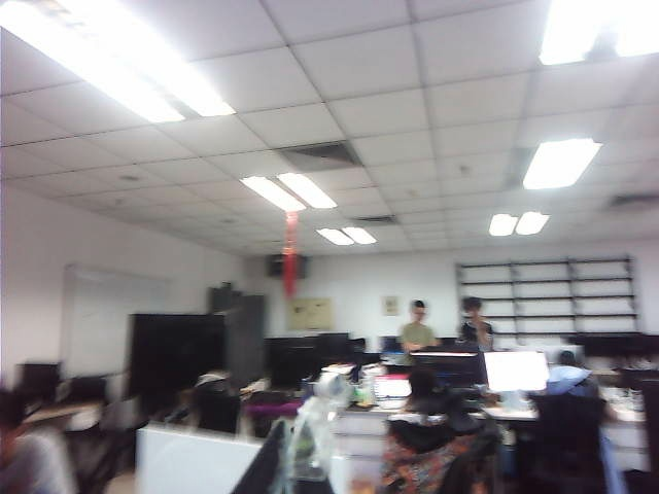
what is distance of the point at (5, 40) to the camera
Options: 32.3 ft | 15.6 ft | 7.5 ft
7.5 ft
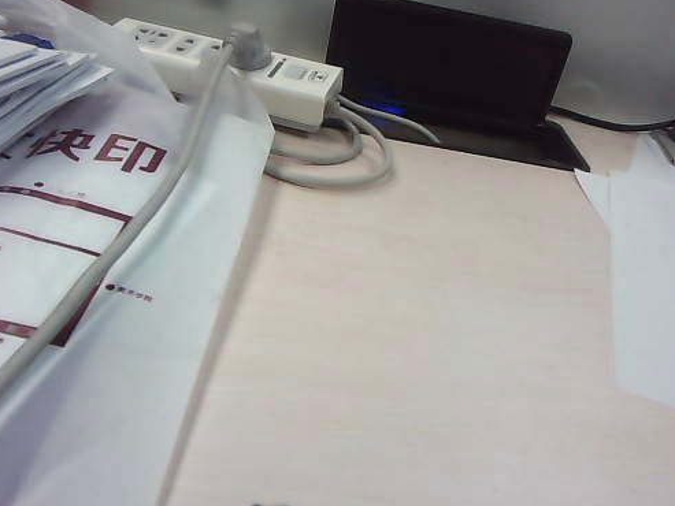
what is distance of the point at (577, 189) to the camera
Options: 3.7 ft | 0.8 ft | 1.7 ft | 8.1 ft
1.7 ft
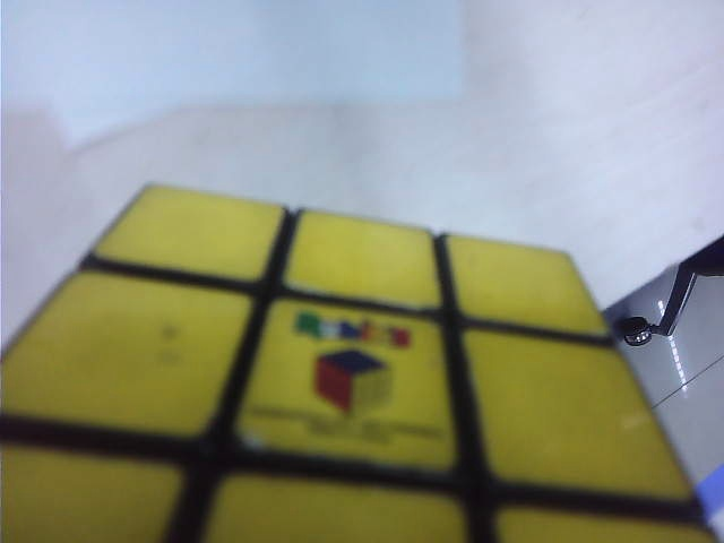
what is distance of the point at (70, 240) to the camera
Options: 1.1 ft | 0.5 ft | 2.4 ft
0.5 ft
